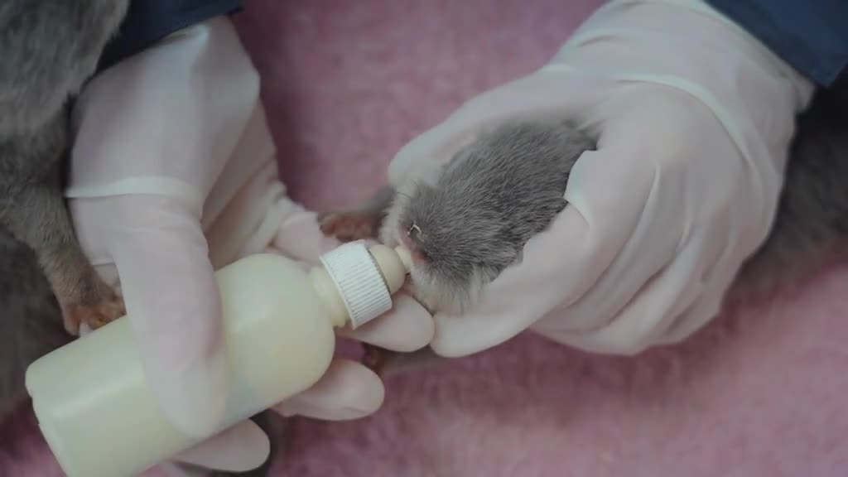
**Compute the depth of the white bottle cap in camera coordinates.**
Around 34.9 cm.

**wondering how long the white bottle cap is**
About 2.0 cm.

